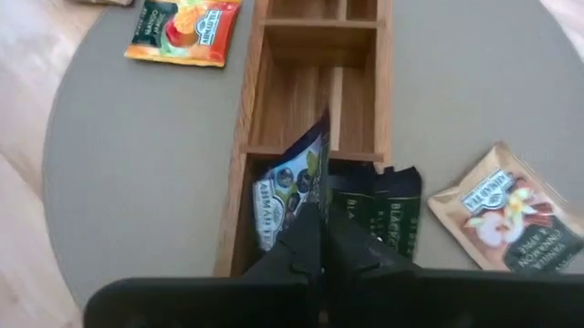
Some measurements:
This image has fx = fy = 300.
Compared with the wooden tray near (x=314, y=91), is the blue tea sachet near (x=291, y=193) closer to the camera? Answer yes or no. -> Yes.
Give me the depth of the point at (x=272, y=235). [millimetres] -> Its depth is about 135 millimetres.
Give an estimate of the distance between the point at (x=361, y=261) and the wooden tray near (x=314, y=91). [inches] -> I get 6.1 inches.
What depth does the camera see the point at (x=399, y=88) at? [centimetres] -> I'd estimate 20.9 centimetres.
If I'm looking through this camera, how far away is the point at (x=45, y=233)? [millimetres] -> Roughly 200 millimetres.
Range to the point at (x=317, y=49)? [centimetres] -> 18.5 centimetres, roughly.
